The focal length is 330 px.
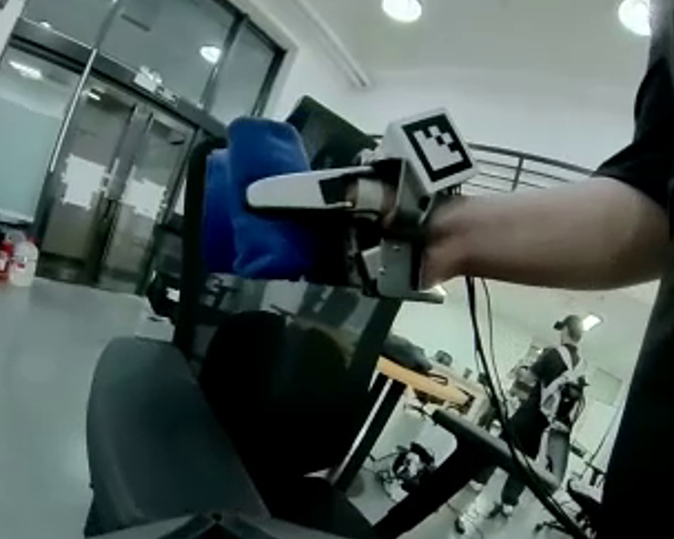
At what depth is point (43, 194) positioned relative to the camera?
2.589 meters

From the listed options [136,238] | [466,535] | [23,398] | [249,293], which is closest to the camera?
[249,293]

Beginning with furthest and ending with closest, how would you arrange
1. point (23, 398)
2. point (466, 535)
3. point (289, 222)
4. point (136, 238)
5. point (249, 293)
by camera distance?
point (136, 238) → point (466, 535) → point (23, 398) → point (249, 293) → point (289, 222)

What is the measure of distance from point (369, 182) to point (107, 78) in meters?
4.114

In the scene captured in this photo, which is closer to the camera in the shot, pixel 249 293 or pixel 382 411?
pixel 249 293

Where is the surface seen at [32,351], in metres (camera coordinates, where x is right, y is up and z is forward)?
(-1.738, -0.399, 1.361)

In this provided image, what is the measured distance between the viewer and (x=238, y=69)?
4506 mm

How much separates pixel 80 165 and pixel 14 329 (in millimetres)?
2210

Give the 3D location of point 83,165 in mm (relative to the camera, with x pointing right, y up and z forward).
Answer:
(-2567, 1295, 2946)

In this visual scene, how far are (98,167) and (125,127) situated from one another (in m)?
0.561

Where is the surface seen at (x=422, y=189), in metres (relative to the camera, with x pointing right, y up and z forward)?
(0.066, 0.061, 0.276)

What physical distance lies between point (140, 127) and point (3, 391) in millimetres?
3430

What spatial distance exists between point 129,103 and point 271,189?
4147 mm

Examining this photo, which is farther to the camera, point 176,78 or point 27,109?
point 176,78

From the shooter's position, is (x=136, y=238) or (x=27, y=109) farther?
(x=136, y=238)

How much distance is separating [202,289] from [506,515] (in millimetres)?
2889

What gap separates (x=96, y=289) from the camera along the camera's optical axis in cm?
320.8

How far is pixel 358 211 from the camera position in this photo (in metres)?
0.279

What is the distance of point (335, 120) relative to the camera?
1.984 feet

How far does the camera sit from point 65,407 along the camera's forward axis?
1.100 metres

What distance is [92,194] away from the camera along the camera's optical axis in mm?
3074

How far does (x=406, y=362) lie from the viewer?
1608 mm

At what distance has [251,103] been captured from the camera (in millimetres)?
4839
